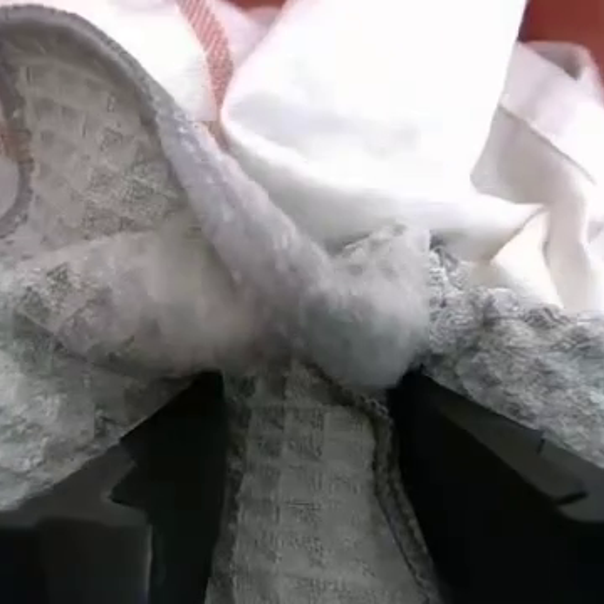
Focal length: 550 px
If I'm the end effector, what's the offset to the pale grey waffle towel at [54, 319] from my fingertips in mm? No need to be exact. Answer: Left: 45 millimeters, up: 21 millimeters, back: 12 millimeters
